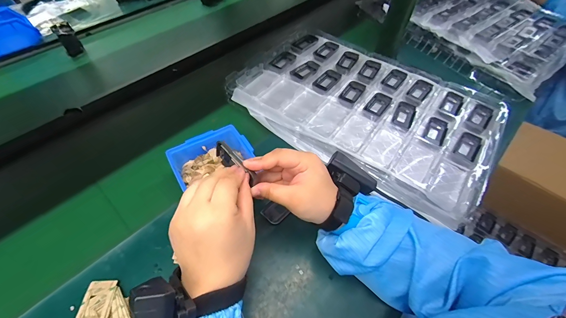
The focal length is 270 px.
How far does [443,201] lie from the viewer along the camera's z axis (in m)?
0.417

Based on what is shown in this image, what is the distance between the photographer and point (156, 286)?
0.226 m

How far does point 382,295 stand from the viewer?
360 millimetres

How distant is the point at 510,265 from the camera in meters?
0.291

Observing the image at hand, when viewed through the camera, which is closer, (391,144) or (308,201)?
(308,201)

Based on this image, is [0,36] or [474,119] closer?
[474,119]

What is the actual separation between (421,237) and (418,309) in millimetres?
89

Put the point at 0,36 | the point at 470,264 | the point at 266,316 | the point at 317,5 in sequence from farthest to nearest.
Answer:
the point at 317,5
the point at 0,36
the point at 266,316
the point at 470,264

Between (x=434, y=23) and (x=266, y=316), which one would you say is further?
(x=434, y=23)

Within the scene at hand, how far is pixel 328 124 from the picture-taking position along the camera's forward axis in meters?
0.512

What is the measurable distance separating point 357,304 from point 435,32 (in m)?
0.677

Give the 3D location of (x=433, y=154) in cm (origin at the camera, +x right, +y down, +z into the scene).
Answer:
(26.7, -0.8, 47.2)

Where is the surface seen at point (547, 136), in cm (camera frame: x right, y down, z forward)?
(74.3, -6.4, 74.8)

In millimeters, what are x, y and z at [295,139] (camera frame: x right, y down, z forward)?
(25, -39, 517)

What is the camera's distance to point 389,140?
0.491m

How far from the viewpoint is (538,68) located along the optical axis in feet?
1.918

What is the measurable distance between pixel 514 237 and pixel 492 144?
1.605 ft

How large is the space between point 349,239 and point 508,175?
2.201 ft

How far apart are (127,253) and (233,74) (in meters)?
0.382

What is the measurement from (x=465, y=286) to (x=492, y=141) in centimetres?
30.8

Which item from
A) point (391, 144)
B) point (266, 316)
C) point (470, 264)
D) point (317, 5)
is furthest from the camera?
point (317, 5)

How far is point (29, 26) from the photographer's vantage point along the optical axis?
2.200 feet

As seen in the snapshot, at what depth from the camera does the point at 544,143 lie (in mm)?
764
